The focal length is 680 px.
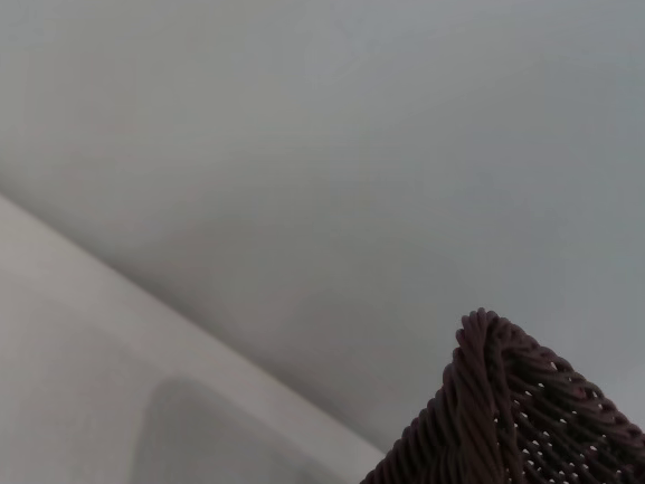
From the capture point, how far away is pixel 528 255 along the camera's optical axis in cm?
38.6

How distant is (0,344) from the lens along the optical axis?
0.862 ft

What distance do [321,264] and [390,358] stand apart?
0.089 metres

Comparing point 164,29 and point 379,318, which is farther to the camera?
point 379,318

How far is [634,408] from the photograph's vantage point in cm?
46.8

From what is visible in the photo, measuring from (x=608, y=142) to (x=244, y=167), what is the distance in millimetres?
184

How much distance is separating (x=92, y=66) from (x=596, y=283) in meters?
0.297

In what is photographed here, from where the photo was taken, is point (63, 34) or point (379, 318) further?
point (379, 318)

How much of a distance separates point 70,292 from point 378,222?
15.8 centimetres

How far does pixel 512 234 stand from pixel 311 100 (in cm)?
13.9

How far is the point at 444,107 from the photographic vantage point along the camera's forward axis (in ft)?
1.083

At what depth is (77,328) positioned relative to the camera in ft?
0.992

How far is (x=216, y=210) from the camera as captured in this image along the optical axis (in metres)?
0.351

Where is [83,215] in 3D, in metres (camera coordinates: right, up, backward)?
(-0.120, 0.013, -0.343)

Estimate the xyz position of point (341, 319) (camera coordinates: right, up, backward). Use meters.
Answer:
(0.011, -0.046, -0.405)

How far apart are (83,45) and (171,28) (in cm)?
3.9

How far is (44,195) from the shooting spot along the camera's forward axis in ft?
1.092

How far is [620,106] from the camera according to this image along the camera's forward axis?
33.5 cm

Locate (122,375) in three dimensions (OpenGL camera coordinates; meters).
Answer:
(-0.090, -0.060, -0.307)

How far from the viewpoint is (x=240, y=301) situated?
1.273ft
